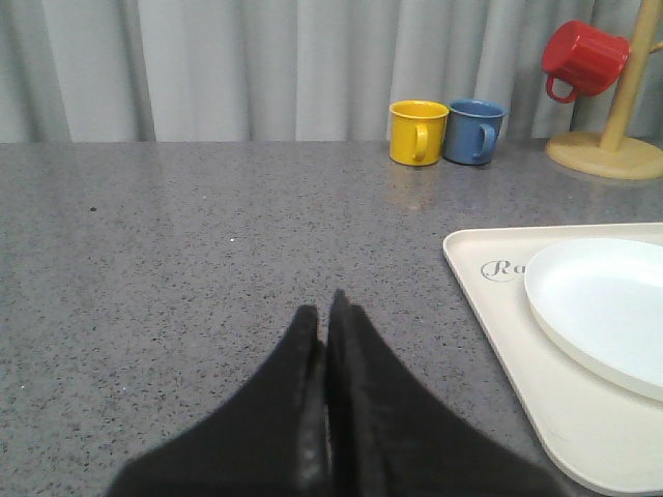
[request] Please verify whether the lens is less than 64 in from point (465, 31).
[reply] Yes
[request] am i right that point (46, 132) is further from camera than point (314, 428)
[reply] Yes
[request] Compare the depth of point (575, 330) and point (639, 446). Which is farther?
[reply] That would be point (575, 330).
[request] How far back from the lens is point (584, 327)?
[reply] 15.1 in.
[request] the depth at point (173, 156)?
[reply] Around 26.9 in.
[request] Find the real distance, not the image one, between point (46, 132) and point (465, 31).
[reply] Just about 23.9 in.
